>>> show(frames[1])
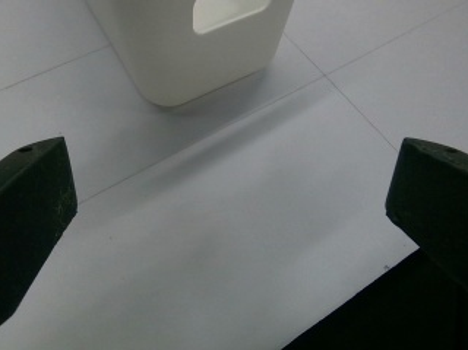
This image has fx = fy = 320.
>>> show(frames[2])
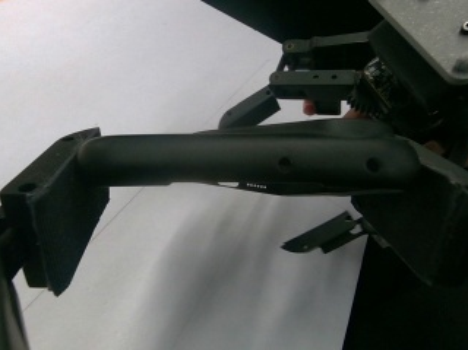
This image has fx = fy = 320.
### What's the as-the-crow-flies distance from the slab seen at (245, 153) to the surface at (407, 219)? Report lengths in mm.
48 mm

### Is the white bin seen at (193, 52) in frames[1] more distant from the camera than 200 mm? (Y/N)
N

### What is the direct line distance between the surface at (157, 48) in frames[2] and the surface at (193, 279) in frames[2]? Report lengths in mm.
303 mm

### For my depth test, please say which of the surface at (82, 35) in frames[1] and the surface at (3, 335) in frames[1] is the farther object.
the surface at (82, 35) in frames[1]

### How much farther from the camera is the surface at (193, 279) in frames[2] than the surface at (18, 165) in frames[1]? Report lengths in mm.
172 mm

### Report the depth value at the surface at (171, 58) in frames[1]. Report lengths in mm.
141 mm

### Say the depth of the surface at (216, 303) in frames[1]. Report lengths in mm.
139 mm

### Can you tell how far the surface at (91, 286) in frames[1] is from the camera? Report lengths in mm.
137 mm

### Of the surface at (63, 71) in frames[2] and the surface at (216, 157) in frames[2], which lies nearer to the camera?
the surface at (216, 157) in frames[2]

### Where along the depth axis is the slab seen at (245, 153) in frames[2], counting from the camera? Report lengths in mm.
78 mm

